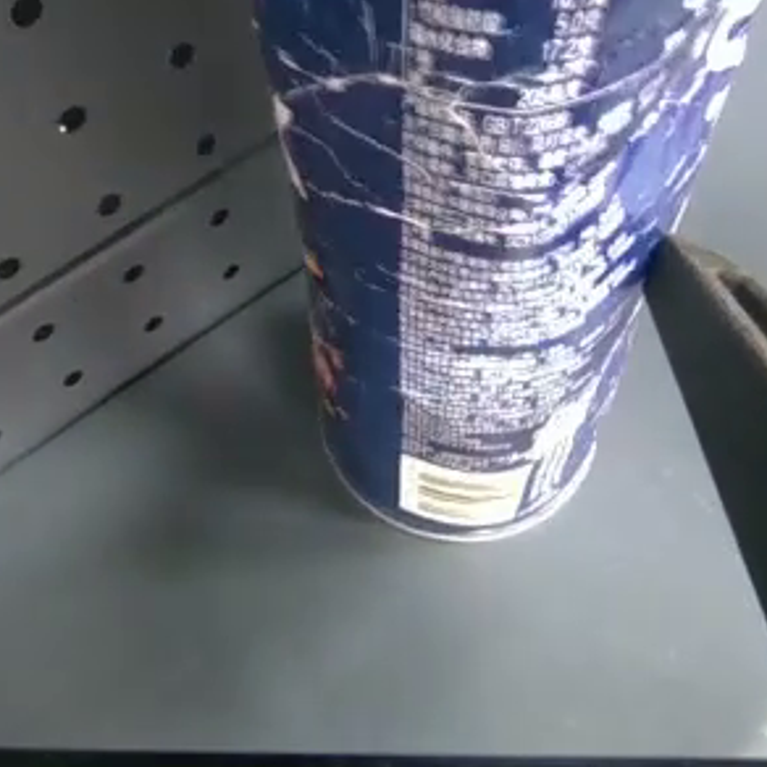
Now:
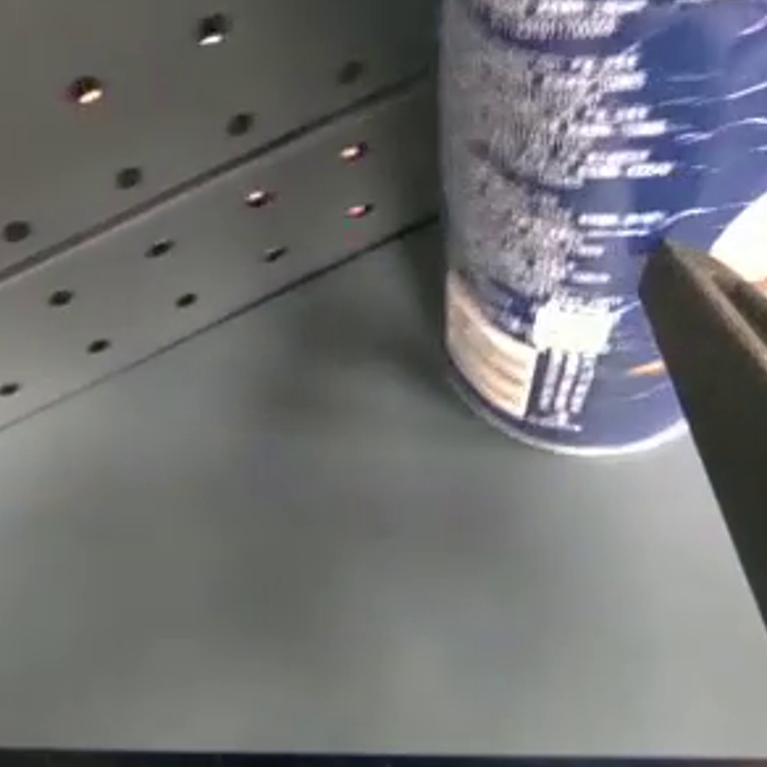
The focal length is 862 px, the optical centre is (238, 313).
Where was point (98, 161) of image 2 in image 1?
out of view
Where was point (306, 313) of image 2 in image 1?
[190, 375]
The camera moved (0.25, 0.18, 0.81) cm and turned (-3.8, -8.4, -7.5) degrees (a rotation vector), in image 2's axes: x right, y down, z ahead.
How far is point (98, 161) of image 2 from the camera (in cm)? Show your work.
Same point in image 1: out of view, so can't triangulate
Depth ~ 16.4 cm
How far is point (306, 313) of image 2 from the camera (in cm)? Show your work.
Same point in image 1: (190, 375)
Lens distortion: small
Without the rotation = (190, 375) rotated by (3.8, 8.4, 7.5) degrees = (312, 319)
Disparity in x = 312 - 306 = 6 px, too small to triangulate
Depth ~ 21.9 cm
